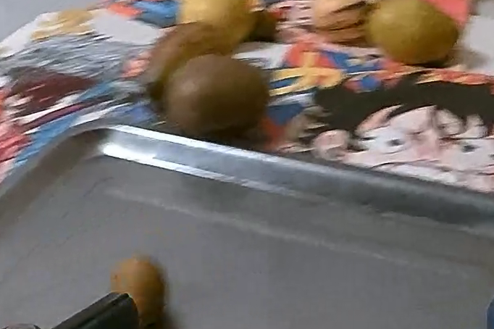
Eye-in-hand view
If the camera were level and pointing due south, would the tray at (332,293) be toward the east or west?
West.
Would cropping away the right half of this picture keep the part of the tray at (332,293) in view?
No.
